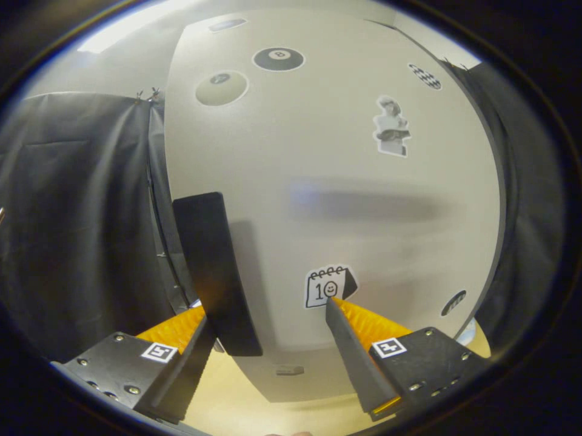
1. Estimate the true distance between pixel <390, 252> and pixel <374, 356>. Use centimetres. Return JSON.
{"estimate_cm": 8.8}
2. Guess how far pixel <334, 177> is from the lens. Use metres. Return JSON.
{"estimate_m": 0.122}
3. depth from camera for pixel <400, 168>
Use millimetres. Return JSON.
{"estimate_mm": 123}
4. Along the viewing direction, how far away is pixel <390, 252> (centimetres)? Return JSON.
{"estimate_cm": 13.1}
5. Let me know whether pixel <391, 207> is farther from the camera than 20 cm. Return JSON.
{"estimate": false}
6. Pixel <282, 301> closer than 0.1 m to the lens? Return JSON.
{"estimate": false}
